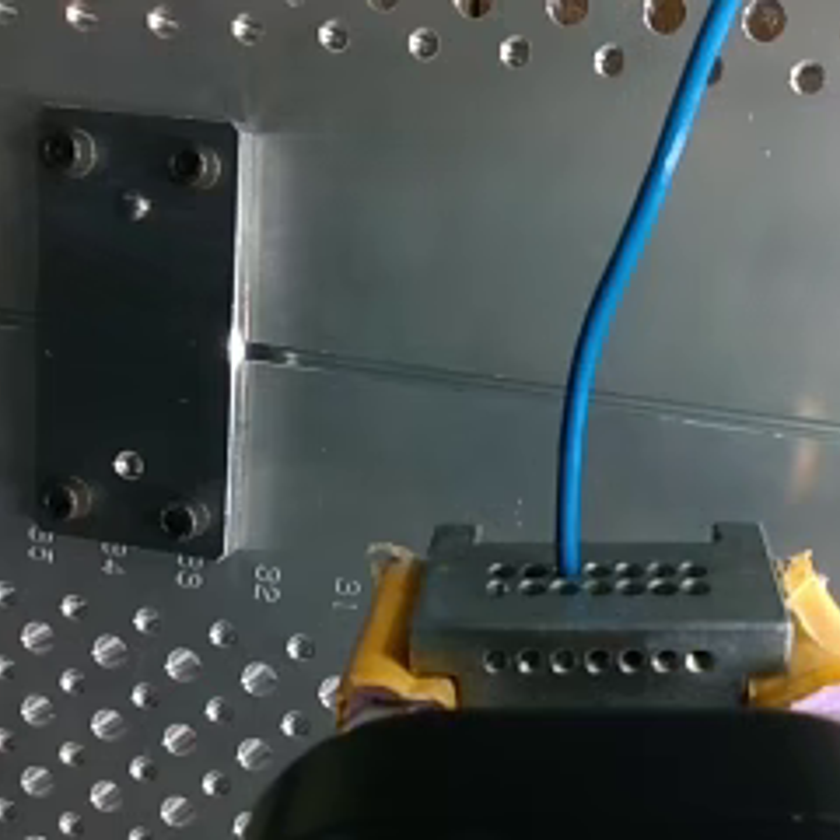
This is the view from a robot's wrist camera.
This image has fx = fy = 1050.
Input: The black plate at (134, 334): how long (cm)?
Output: I'd guess 9.8 cm.
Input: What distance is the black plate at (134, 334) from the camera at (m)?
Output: Roughly 0.243 m from the viewpoint.
